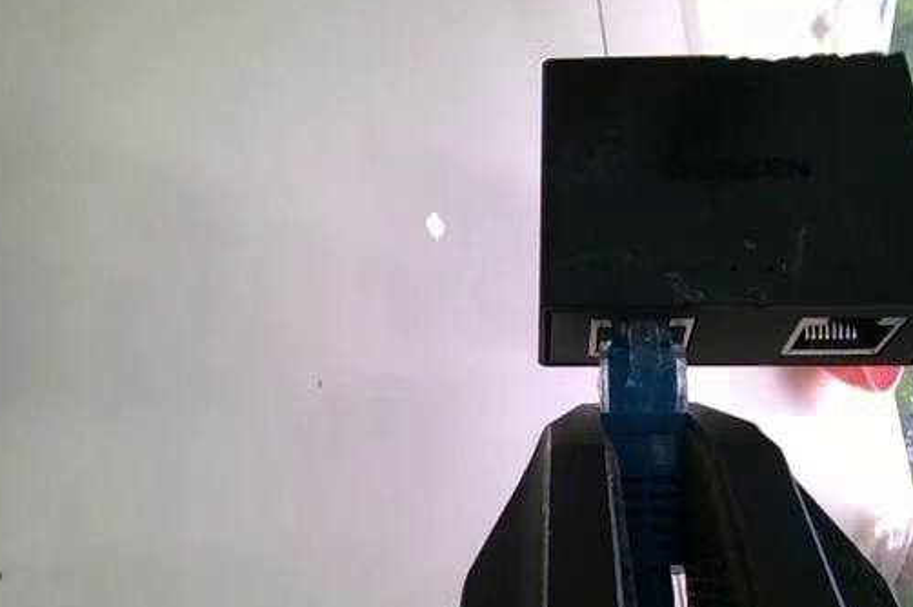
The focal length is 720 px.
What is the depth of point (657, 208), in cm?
9.5
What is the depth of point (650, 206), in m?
0.095
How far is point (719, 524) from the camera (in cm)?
7.1
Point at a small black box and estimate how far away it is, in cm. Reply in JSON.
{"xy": [750, 204], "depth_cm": 9.4}
